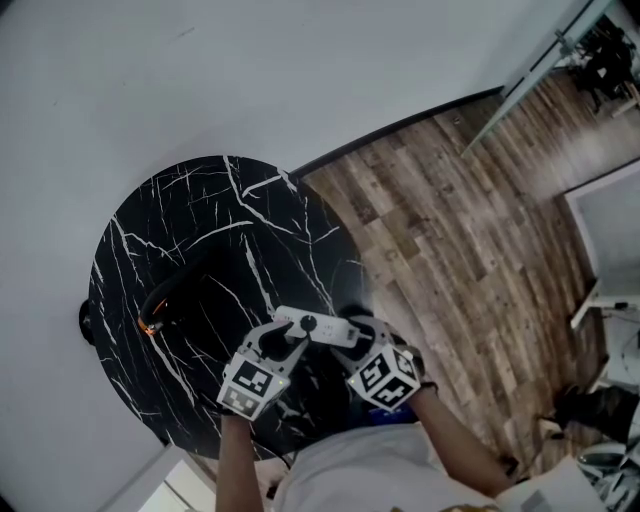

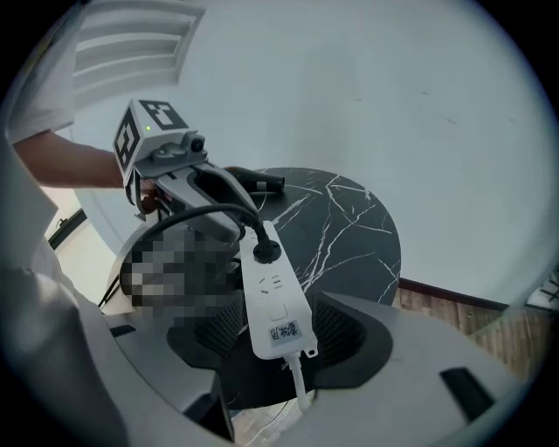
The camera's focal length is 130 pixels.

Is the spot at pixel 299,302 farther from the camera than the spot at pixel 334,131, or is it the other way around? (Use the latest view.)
spot at pixel 334,131
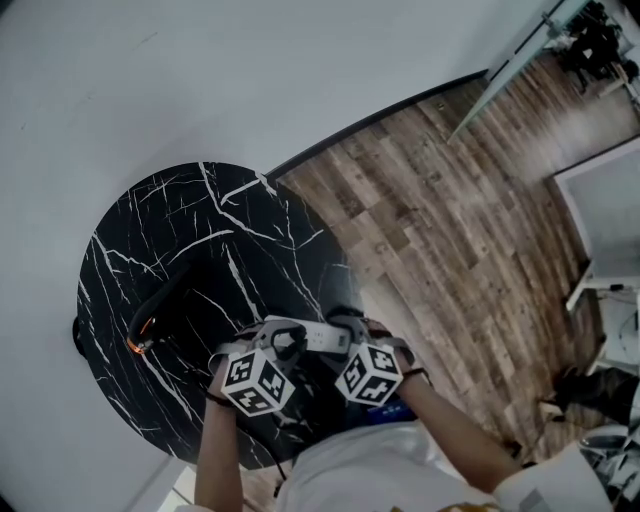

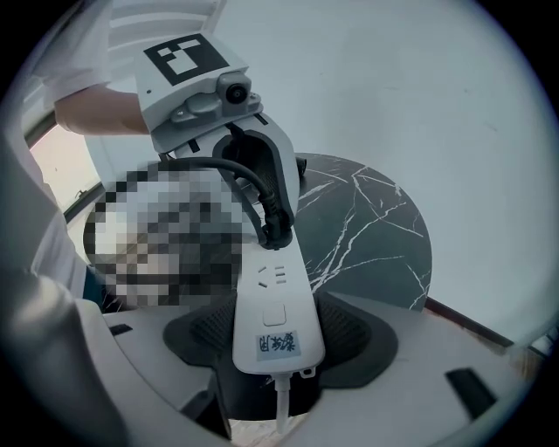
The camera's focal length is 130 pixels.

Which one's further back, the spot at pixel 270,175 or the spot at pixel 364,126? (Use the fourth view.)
spot at pixel 364,126
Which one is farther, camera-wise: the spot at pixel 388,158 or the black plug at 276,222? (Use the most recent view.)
spot at pixel 388,158
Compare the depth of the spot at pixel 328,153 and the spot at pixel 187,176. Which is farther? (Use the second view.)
spot at pixel 328,153
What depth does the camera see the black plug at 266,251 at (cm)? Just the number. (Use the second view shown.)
15.4
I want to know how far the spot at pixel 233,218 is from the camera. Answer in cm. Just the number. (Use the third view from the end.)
12.3
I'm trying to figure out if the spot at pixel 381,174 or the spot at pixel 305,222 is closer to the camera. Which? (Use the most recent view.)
spot at pixel 305,222
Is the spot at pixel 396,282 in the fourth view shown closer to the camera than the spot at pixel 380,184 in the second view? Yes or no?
Yes.
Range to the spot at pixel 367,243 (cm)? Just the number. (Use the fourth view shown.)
15.0
